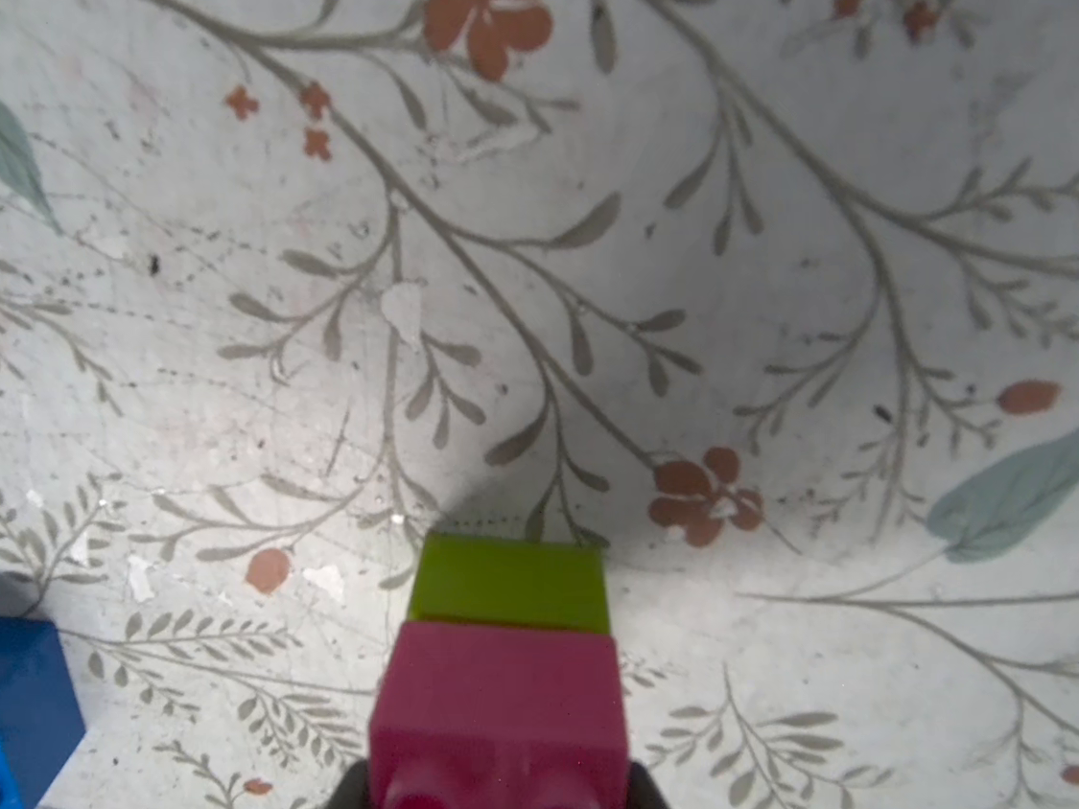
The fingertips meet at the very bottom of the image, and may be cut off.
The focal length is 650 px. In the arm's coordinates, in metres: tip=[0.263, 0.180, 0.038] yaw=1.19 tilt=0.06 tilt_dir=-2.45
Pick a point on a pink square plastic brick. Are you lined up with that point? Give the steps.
Pink square plastic brick: pixel (497, 731)
Spot straight below the gripper: (509, 797)
Error right in the image ≈ -0.001 m
Error up in the image ≈ 0.022 m
Image right, in the arm's axes = (cos(yaw), sin(yaw)) = (cos(1.19), sin(1.19)) = (0.372, 0.928)
Image up, in the arm's axes = (-sin(yaw), cos(yaw)) = (-0.928, 0.372)
Move = error right * image right + error up * image up = -0.001 * (0.372, 0.928) + 0.022 * (-0.928, 0.372) = (-0.021, 0.007) m
Target = tip + move = (0.263, 0.180) + (-0.021, 0.007) = (0.242, 0.187) m
Distance to move = sqrt((-0.021)^2 + 0.007^2) = 0.022 m
Lined up (within 0.02 m)? 0.022 >= 0.02, so no
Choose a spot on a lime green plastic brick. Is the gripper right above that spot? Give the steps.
Lime green plastic brick: pixel (484, 579)
Spot straight below the gripper: (509, 797)
Error right in the image ≈ -0.004 m
Error up in the image ≈ 0.022 m
Image right, in the arm's axes = (cos(yaw), sin(yaw)) = (cos(1.19), sin(1.19)) = (0.372, 0.928)
Image up, in the arm's axes = (-sin(yaw), cos(yaw)) = (-0.928, 0.372)
Move = error right * image right + error up * image up = -0.004 * (0.372, 0.928) + 0.022 * (-0.928, 0.372) = (-0.022, 0.004) m
Target = tip + move = (0.263, 0.180) + (-0.022, 0.004) = (0.241, 0.184) m
Distance to move = sqrt((-0.022)^2 + 0.004^2) = 0.022 m
Lined up (within 0.02 m)? 0.022 >= 0.02, so no
